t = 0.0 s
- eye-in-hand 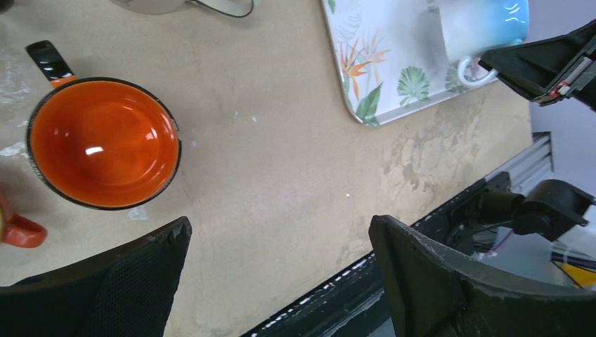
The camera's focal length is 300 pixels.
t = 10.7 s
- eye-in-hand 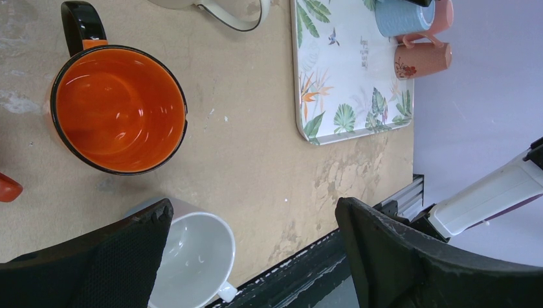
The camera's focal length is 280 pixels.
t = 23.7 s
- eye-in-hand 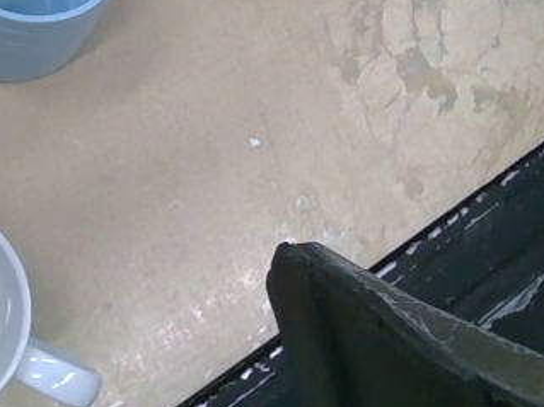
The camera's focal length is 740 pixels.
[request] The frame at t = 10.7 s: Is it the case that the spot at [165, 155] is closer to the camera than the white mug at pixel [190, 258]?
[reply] Yes
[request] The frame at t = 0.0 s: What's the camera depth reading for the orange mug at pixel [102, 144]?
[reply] Depth: 10.3 inches.
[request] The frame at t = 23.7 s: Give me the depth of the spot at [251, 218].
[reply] Maybe 16.4 inches.
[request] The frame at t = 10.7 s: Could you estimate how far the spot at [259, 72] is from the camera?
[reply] Maybe 15.0 inches.
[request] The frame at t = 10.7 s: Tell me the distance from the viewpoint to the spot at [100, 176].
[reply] 10.2 inches from the camera.
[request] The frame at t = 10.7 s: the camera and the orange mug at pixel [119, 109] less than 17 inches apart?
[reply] Yes
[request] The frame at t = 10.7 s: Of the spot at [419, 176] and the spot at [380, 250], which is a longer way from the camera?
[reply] The spot at [419, 176] is farther.
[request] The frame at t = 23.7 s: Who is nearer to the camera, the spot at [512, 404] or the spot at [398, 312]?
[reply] The nearer one is the spot at [512, 404].
